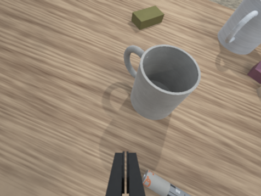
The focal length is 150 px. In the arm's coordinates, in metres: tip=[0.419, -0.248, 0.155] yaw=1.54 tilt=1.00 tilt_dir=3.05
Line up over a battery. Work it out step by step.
Battery: pixel (162, 186)
Going straight down, the gripper lands at: (117, 166)
Error right in the image ≈ 0.054 m
Error up in the image ≈ -0.022 m
Image right, in the arm's axes = (cos(yaw), sin(yaw)) = (cos(1.54), sin(1.54)) = (0.031, 1.000)
Image up, in the arm's axes = (-sin(yaw), cos(yaw)) = (-1.000, 0.031)
Move = error right × image right + error up × image up = 0.054 × (0.031, 1.000) + (-0.022) × (-1.000, 0.031) = (0.024, 0.053) m
Target = tip + move = (0.419, -0.248) + (0.024, 0.053) = (0.443, -0.195) m
Distance to move = √(0.024² + 0.053²) = 0.058 m
Already lined up (within 0.02 m)? 0.058 ≥ 0.02, so no
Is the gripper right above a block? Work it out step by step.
Block: pixel (147, 17)
Going straight down, the gripper lands at: (117, 166)
Error right in the image ≈ 0.054 m
Error up in the image ≈ 0.293 m
Image right, in the arm's axes = (cos(yaw), sin(yaw)) = (cos(1.54), sin(1.54)) = (0.031, 1.000)
Image up, in the arm's axes = (-sin(yaw), cos(yaw)) = (-1.000, 0.031)
Move = error right × image right + error up × image up = 0.054 × (0.031, 1.000) + 0.293 × (-1.000, 0.031) = (-0.291, 0.063) m
Target = tip + move = (0.419, -0.248) + (-0.291, 0.063) = (0.128, -0.185) m
Distance to move = √((-0.291)² + 0.063²) = 0.298 m
Lined up (within 0.02 m)? 0.298 ≥ 0.02, so no
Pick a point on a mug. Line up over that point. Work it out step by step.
Mug: pixel (164, 74)
Going straight down, the gripper lands at: (117, 166)
Error right in the image ≈ 0.073 m
Error up in the image ≈ 0.137 m
Image right, in the arm's axes = (cos(yaw), sin(yaw)) = (cos(1.54), sin(1.54)) = (0.031, 1.000)
Image up, in the arm's axes = (-sin(yaw), cos(yaw)) = (-1.000, 0.031)
Move = error right × image right + error up × image up = 0.073 × (0.031, 1.000) + 0.137 × (-1.000, 0.031) = (-0.135, 0.077) m
Target = tip + move = (0.419, -0.248) + (-0.135, 0.077) = (0.284, -0.171) m
Distance to move = √((-0.135)² + 0.077²) = 0.155 m
Already lined up (within 0.02 m)? 0.155 ≥ 0.02, so no
